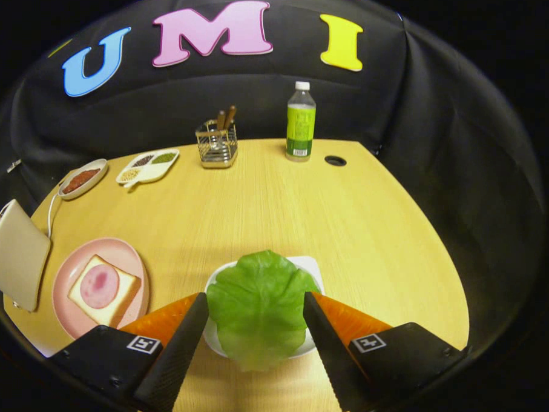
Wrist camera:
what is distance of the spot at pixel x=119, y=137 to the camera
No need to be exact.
The depth is 525 mm.
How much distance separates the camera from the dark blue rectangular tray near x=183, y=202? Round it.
I don't see a dark blue rectangular tray.
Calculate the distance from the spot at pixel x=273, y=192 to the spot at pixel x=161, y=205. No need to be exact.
I get 216 mm.
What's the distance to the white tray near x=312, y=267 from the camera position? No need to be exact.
Maybe 229 mm.
